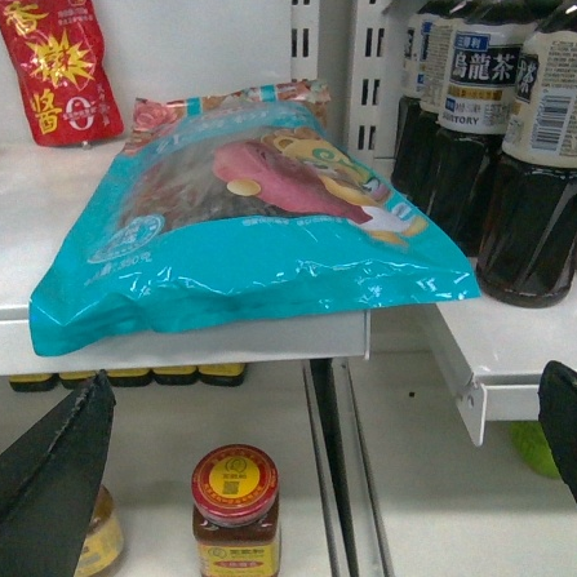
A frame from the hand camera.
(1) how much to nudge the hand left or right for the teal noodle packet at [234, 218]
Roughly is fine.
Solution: For the teal noodle packet at [234, 218]: 3 cm to the left.
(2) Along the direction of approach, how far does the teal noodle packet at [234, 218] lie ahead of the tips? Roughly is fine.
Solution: 17 cm from the fingertips.
